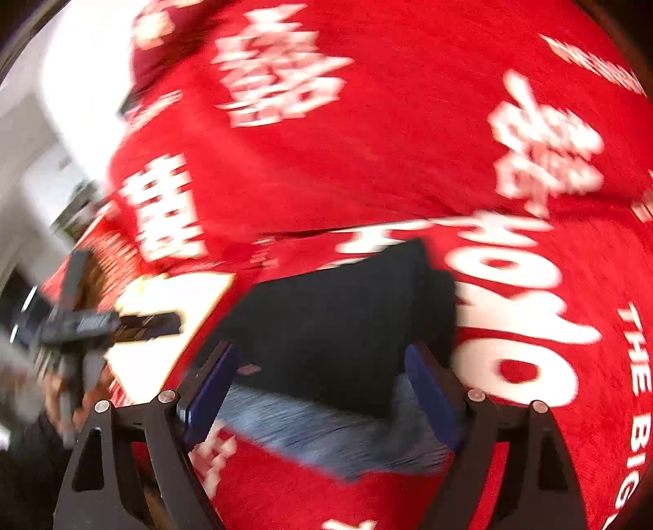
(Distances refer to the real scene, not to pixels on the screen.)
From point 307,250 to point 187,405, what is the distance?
393 mm

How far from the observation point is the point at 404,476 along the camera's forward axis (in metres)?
0.145

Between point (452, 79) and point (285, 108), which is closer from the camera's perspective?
point (452, 79)

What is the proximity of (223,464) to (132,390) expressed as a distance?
1.210 ft

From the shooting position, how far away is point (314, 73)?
0.998ft

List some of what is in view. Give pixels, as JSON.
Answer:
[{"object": "pants", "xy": [351, 322]}]

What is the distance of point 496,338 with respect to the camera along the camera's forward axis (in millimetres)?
193

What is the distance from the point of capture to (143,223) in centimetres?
67.7

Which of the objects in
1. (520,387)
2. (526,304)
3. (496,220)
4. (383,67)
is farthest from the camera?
(496,220)

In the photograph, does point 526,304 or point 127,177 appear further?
point 127,177

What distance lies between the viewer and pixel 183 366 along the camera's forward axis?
399mm

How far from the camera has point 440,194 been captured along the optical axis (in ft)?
1.046

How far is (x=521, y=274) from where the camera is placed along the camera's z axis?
0.741ft

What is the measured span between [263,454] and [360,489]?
110 millimetres

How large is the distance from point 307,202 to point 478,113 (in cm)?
30.9

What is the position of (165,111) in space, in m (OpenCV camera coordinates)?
(-0.382, -0.413, 0.434)

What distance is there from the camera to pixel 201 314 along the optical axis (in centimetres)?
48.7

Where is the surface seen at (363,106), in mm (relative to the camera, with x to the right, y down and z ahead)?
(61, -242, 293)
